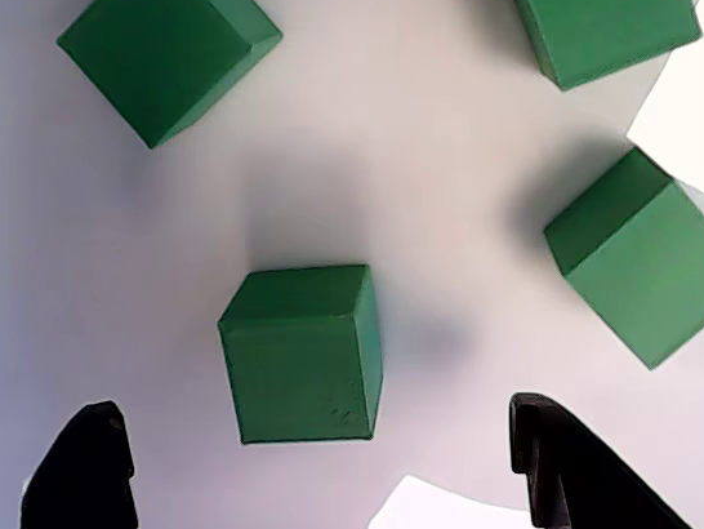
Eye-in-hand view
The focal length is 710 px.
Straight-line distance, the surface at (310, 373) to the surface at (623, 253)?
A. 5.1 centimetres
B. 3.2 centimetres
A
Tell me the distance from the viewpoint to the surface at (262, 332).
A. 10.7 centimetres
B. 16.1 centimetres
A
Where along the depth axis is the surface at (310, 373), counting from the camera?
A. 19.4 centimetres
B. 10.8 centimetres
B
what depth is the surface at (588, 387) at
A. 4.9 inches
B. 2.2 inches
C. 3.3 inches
A
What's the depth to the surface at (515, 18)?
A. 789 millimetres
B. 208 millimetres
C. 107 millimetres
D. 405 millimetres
C
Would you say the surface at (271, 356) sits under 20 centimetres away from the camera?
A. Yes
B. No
A
